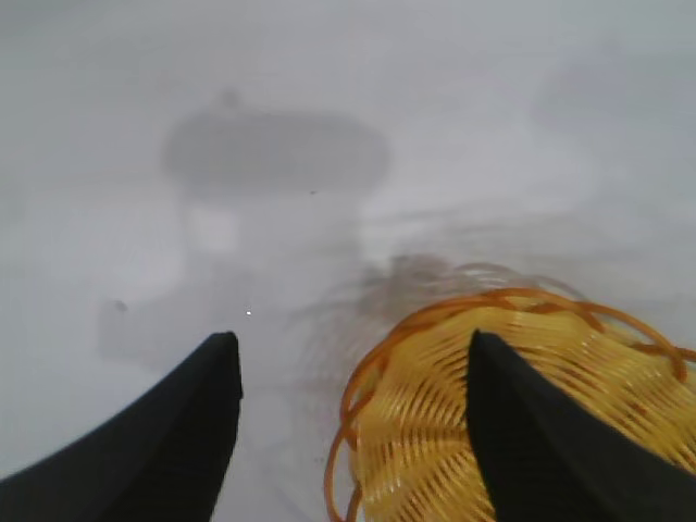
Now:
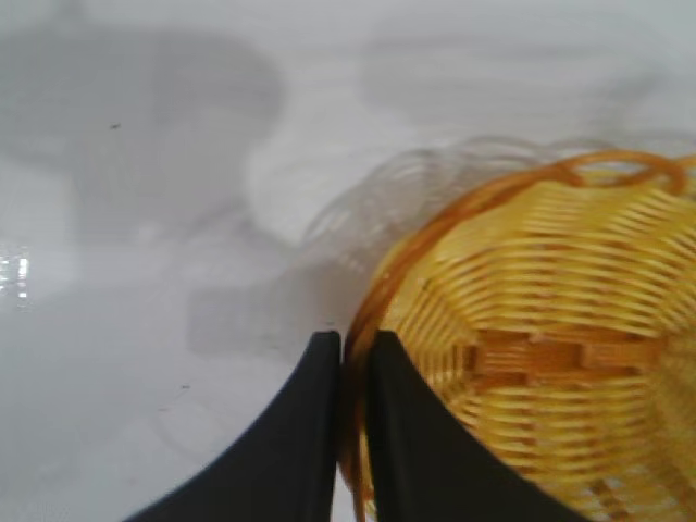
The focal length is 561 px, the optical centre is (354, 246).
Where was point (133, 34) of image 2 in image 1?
[334, 127]
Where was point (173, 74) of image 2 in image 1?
[361, 153]
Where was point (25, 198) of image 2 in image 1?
[259, 247]
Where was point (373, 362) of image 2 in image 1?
on the gripper
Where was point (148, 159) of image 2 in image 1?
[342, 216]
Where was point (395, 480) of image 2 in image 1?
on the gripper
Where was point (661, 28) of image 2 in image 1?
out of view
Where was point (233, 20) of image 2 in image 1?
[405, 111]
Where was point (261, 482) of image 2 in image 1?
on the gripper
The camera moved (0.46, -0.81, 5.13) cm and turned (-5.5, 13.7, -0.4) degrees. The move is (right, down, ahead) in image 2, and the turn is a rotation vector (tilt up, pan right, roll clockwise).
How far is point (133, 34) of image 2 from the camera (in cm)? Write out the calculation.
Match in image 1: (334, 127)
Lens distortion: small
Without the rotation = (334, 127) rotated by (5.5, -13.7, 0.4) degrees = (194, 63)
Parallax in x = 194 - 133 = 61 px
Pixels from centre = 194 - 354 = -160 px
Depth = (focal length × move right - pixels from centre × move ahead) / parallax = (561 × 0.46 - (-160) × 5.13) / 61 = (258.06 - (-820.8)) / 61 = 1078.86 / 61 = 17.7 cm
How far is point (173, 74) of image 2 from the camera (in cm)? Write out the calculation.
Match in image 1: (361, 153)
Lens distortion: small
Without the rotation = (361, 153) rotated by (5.5, -13.7, 0.4) degrees = (224, 93)
Parallax in x = 224 - 173 = 51 px
Pixels from centre = 224 - 354 = -130 px
Depth = (focal length × move right - pixels from centre × move ahead) / parallax = (561 × 0.46 - (-130) × 5.13) / 51 = (258.06 - (-666.9)) / 51 = 924.96 / 51 = 18.1 cm
